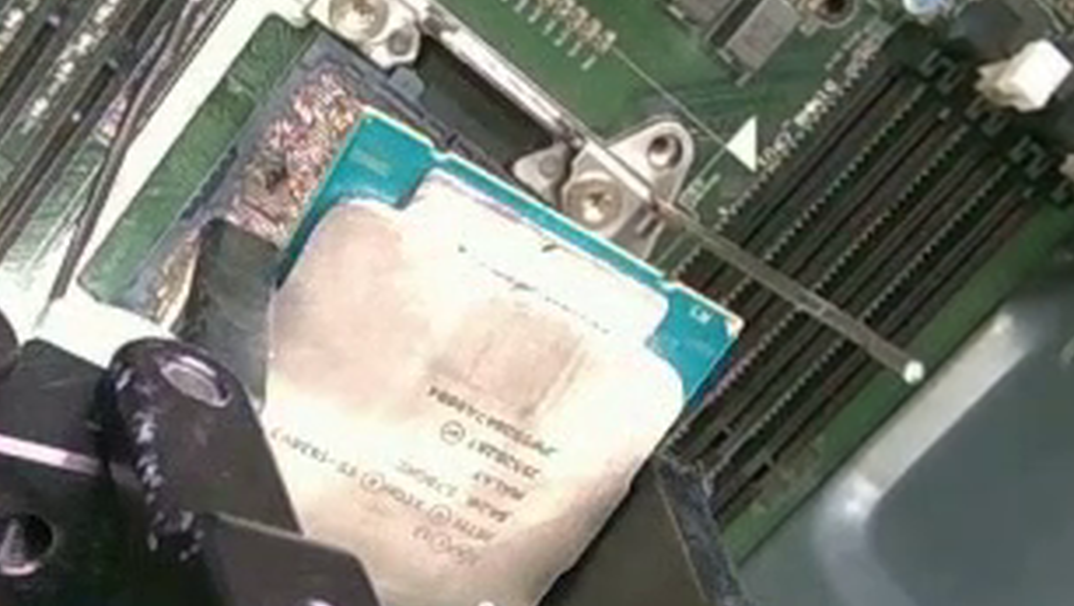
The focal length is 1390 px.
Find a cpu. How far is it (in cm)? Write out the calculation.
Location: (491, 422)
Endpoints: (279, 283), (614, 511)
Size in the image = sqrt((614 - 279)^2 + (511 - 283)^2) = 405 px
Real size ≈ 4.3 cm
Distance = focal length * real size / size in the image = 1390 * 4.3 / 405 = 14.8 cm
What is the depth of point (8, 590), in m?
0.113
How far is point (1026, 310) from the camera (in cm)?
23.1
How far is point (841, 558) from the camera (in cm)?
23.6
